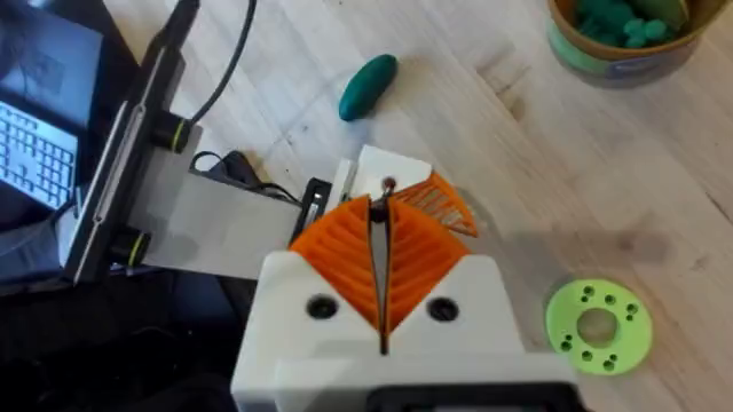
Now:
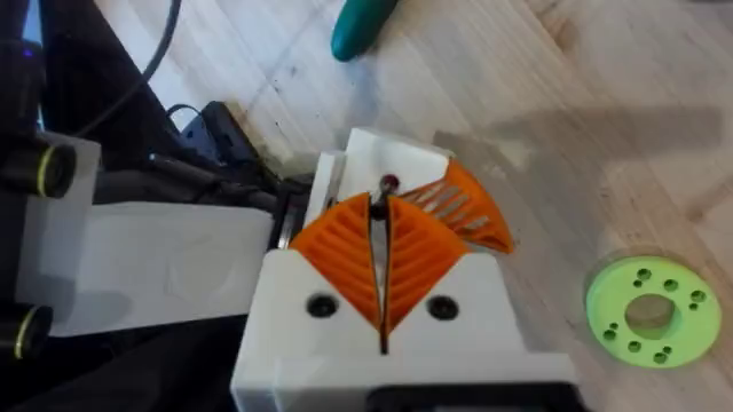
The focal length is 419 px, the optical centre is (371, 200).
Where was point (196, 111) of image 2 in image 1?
[219, 158]
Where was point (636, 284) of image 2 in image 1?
[583, 299]
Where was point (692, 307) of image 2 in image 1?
[628, 318]
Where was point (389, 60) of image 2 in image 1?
[384, 122]
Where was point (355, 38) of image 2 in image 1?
[359, 102]
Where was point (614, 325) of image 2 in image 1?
[569, 337]
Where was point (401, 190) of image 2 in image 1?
[396, 191]
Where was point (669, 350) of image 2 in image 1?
[615, 358]
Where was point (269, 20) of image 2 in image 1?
[289, 90]
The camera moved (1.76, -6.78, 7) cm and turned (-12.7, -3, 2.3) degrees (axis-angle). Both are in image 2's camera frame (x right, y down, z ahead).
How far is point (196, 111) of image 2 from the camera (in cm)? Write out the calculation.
Same point in image 1: (219, 158)
Lens distortion: small
Without the rotation = (219, 158) rotated by (12.7, 3, -2.3) degrees = (234, 68)
Shift in y = 68 − 111 = -43 px
Pixels from centre = 68 − 200 = -132 px
Depth = (focal length × move down − pixels from centre × move ahead) ÷ shift = (419 × (-6.78) − (-132) × 7) ÷ (-43) = (-2840.82 − (-924)) ÷ (-43) = -1916.82 ÷ (-43) = 44.6 cm
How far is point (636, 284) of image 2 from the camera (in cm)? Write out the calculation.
Same point in image 1: (583, 299)
Lens distortion: small
Without the rotation = (583, 299) rotated by (12.7, 3, -2.3) degrees = (608, 197)
Shift in y = 197 − 284 = -87 px
Pixels from centre = 197 − 200 = -3 px
Depth = (focal length × move down − pixels from centre × move ahead) ÷ shift = (419 × (-6.78) − (-3) × 7) ÷ (-87) = (-2840.82 − (-21)) ÷ (-87) = -2819.82 ÷ (-87) = 32.4 cm
